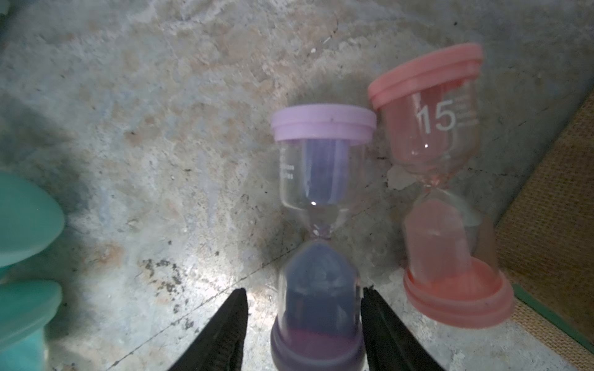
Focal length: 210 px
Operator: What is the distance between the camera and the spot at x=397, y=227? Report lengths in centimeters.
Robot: Depth: 12.2 cm.
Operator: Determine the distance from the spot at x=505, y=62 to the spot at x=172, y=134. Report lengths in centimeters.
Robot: approx 18.9 cm
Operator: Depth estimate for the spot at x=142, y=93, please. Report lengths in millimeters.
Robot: Roughly 101 mm from the viewpoint.
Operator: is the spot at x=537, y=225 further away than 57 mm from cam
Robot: yep
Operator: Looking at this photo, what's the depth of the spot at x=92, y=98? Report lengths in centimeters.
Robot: I'd estimate 9.9 cm.
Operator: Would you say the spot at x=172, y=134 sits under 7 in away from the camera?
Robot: yep
